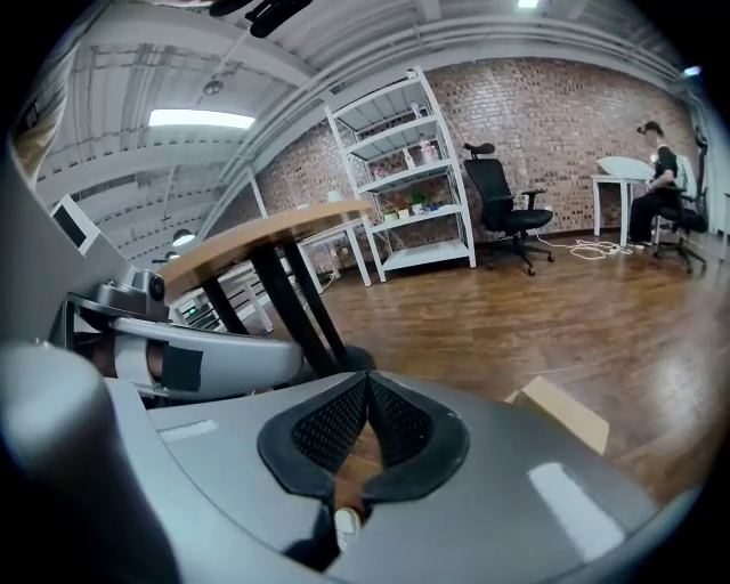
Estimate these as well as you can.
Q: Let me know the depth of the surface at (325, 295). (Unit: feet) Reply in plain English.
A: The camera depth at the surface at (325, 295) is 7.0 feet.
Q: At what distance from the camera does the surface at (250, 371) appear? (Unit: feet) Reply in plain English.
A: The distance from the camera to the surface at (250, 371) comes out to 0.3 feet.
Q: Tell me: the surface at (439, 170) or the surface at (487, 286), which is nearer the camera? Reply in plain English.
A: Looking at the surface at (439, 170) and the surface at (487, 286), the camera sits closer to the surface at (487, 286).
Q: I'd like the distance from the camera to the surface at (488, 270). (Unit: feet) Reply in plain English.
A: The surface at (488, 270) appears at a camera distance of 4.5 feet.
